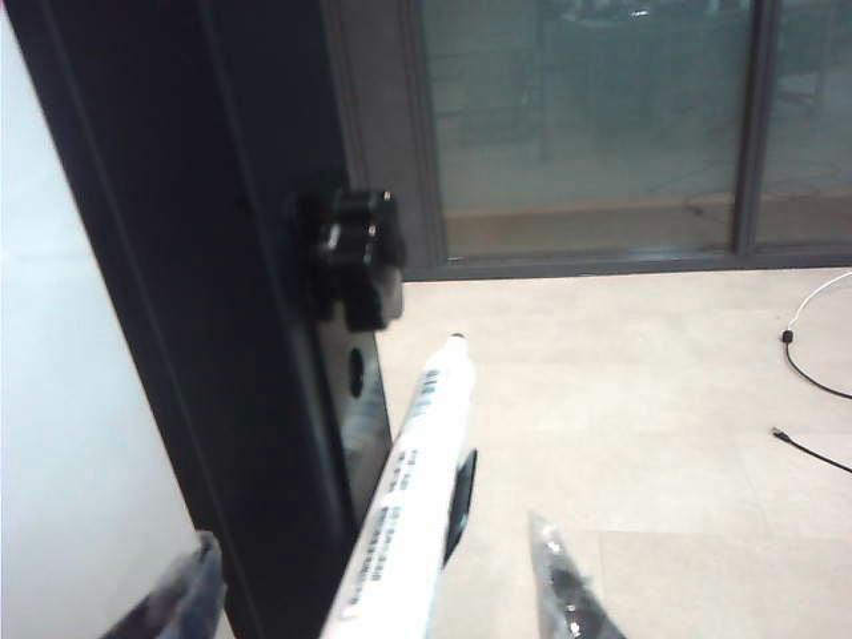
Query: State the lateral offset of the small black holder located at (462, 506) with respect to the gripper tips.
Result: right 1.4 cm
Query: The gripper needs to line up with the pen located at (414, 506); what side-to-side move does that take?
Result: right 0.5 cm
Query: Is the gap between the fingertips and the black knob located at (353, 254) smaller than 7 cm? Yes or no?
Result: yes
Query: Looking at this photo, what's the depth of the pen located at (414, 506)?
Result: approximately 10.6 cm
